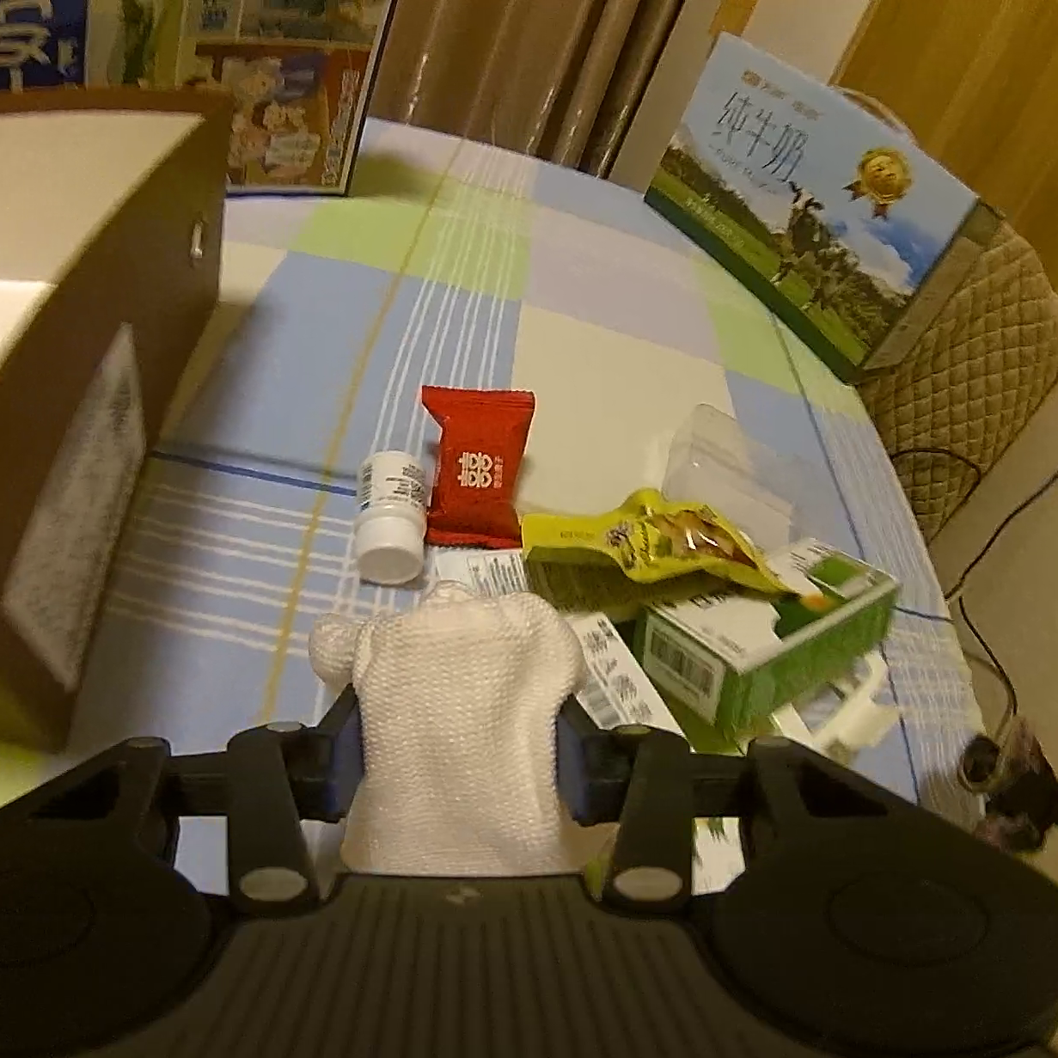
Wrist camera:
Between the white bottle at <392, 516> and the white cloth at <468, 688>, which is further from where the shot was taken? white bottle
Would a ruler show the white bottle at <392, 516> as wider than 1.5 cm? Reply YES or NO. YES.
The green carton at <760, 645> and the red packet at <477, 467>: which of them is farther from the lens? red packet
